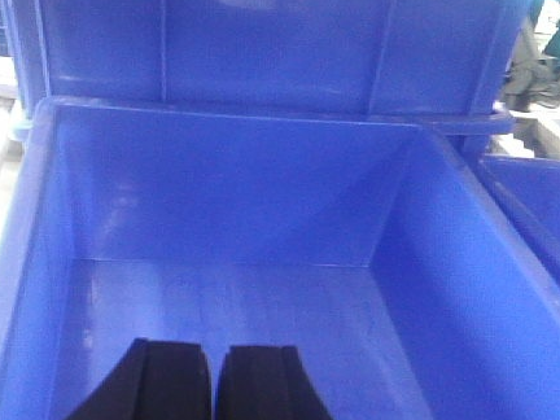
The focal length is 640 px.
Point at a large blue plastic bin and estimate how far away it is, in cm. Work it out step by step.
Pixel: (406, 35)
Edge pixels: (8, 35), (515, 35)
Apparent size = 515 - 8 = 507 px
Physical size ~ 43.1 cm
Depth = focal length * physical size / apparent size = 640 * 43.1 / 507 = 54.4 cm
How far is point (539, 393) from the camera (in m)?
0.397
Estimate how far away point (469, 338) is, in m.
0.478
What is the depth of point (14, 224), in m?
0.401
